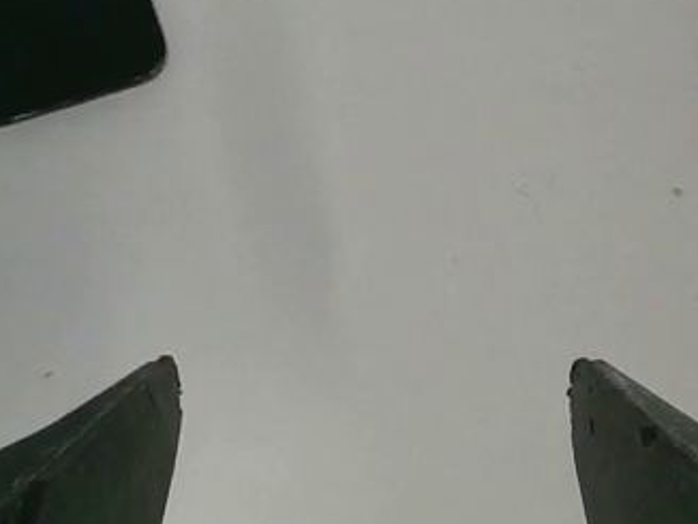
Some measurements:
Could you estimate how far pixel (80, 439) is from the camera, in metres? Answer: 0.11 metres
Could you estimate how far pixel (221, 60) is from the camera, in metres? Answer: 0.30 metres
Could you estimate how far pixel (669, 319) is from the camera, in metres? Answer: 0.35 metres
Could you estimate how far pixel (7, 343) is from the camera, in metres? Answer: 0.28 metres
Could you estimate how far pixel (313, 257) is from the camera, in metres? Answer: 0.31 metres
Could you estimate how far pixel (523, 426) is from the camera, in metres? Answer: 0.33 metres
